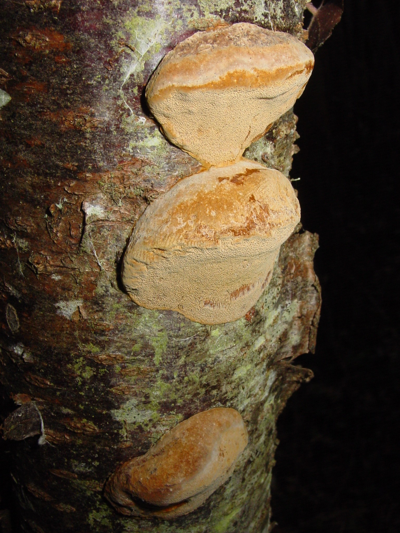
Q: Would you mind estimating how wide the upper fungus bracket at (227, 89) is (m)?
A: 0.057 metres.
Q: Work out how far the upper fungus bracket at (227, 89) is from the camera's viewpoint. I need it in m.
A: 0.242 metres.
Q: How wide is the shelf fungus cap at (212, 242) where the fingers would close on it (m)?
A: 0.072 metres.
